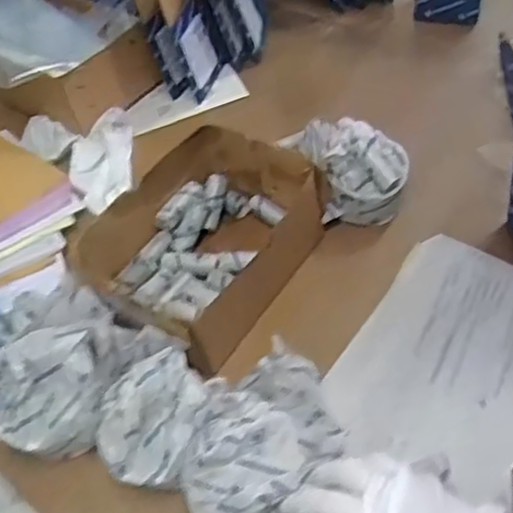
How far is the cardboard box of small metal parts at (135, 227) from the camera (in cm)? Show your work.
Edge pixels: (274, 144), (136, 321)
Actual span ≈ 22.2 cm
Span in pixels = √((274 - 136)² + (321 - 144)²) = 224 px
Focal length ≈ 690 px
Depth = focal length · actual span / span in pixels = 690 · 22.2 / 224 = 68.4 cm
